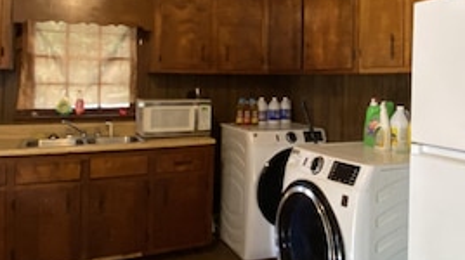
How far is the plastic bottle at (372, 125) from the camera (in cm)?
261.9
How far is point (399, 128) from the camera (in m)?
2.414
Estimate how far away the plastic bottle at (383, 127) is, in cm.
248.6
